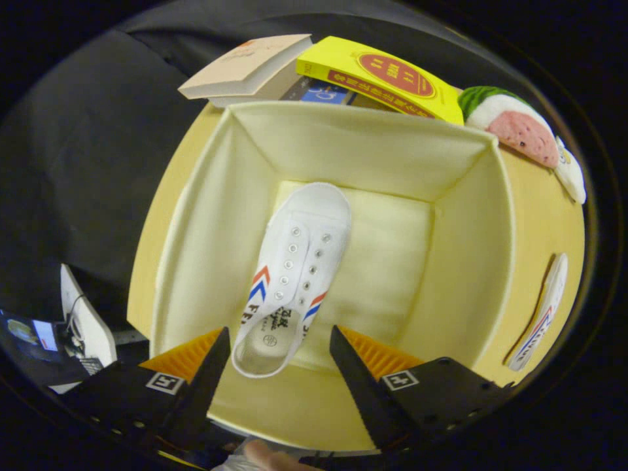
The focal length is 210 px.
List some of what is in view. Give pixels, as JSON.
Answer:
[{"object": "open cream storage box", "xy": [468, 261]}, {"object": "beige book", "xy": [245, 65]}, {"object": "watermelon-slice plush", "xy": [513, 127]}, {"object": "monitor", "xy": [36, 333]}, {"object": "round wooden table", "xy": [546, 216]}, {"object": "yellow book", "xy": [383, 78]}]

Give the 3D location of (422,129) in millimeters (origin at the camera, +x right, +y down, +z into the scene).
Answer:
(74, -78, 106)

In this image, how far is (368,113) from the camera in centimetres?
10.6

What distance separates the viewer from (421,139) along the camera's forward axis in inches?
4.63

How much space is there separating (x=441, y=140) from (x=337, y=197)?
5.19 inches

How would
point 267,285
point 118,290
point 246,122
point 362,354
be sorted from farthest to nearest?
point 118,290, point 267,285, point 246,122, point 362,354

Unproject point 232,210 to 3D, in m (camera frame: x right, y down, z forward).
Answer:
(-0.070, -0.026, 0.172)

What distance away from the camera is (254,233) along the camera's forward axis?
221mm

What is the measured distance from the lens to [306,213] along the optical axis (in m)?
0.218

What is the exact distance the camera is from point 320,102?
0.842 feet

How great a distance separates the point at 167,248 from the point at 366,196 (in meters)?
0.220

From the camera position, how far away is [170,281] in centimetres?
11.7

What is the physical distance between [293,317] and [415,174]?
0.203 m

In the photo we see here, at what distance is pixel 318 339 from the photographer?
0.223m

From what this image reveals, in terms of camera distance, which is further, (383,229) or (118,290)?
(118,290)

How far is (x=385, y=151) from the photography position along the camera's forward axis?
148 mm

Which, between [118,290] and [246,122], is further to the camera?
[118,290]

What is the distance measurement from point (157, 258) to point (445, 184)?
416 millimetres
